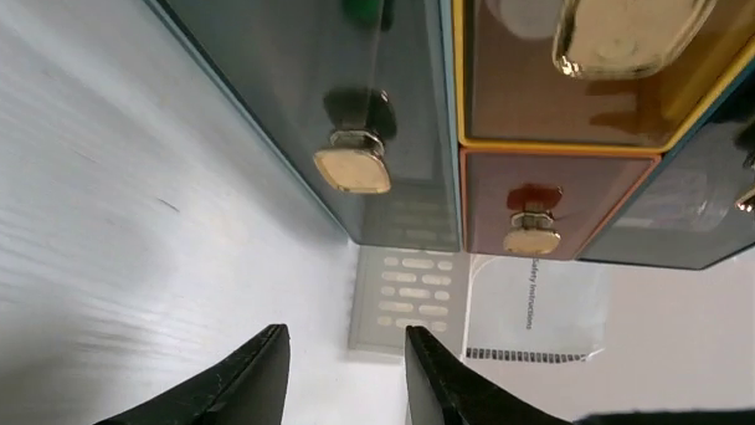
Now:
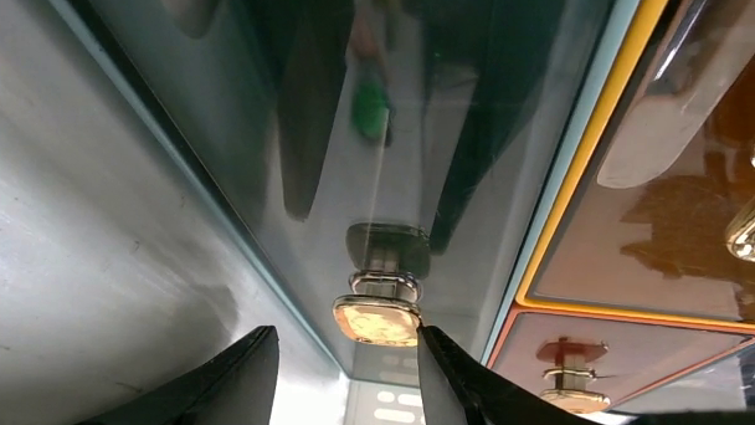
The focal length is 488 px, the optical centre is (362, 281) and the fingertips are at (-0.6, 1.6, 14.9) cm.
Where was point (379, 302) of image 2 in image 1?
[351, 153]
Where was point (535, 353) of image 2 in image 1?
[502, 201]
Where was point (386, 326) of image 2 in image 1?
[360, 174]
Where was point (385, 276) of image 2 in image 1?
[354, 131]
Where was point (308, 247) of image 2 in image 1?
[303, 116]
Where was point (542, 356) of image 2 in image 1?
[508, 204]
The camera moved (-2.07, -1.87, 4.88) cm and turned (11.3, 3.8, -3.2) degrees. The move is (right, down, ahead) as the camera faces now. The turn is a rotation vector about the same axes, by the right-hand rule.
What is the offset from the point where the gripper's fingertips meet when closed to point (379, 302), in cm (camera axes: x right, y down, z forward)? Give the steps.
In image 1: (351, 153)
Lens distortion: small
Without the rotation = (351, 153) rotated by (-11.3, -3.8, 3.2) degrees = (324, 250)
Disparity in x = 324 - 379 = -55 px
Pixels from centre = 324 - 362 = -38 px
Depth = (focal length · move right - pixels from centre · move ahead) / disparity = (488 · (-2.07) - (-38) · 4.88) / (-55) = (-1010.16 - (-185.44)) / (-55) = -824.72 / (-55) = 15.0 cm
Right of the camera = (x - centre x) · depth / focal length = (379 - 362) · 15.0 / 488 = 0.5 cm
Down from the camera = (y - centre y) · depth / focal length = (302 - 281) · 15.0 / 488 = 0.6 cm
Offset = (right, down, depth) - fingertips = (0.5, 0.6, 15.0) - (-0.6, 1.6, 14.9) = (1.1, -1.0, 0.1) cm
Between the fingers? maybe
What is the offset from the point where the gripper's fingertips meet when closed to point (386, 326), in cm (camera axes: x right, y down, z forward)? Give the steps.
In image 1: (360, 174)
Lens distortion: small
Without the rotation = (360, 174) rotated by (-11.3, -3.8, 3.2) degrees = (331, 271)
Disparity in x = 331 - 386 = -55 px
Pixels from centre = 331 - 362 = -31 px
Depth = (focal length · move right - pixels from centre · move ahead) / disparity = (488 · (-2.07) - (-31) · 4.88) / (-55) = (-1010.16 - (-151.28)) / (-55) = -858.88 / (-55) = 15.6 cm
Right of the camera = (x - centre x) · depth / focal length = (386 - 362) · 15.6 / 488 = 0.8 cm
Down from the camera = (y - centre y) · depth / focal length = (326 - 281) · 15.6 / 488 = 1.4 cm
Offset = (right, down, depth) - fingertips = (0.8, 1.4, 15.6) - (-0.6, 1.6, 14.9) = (1.4, -0.2, 0.7) cm
Between the fingers? maybe
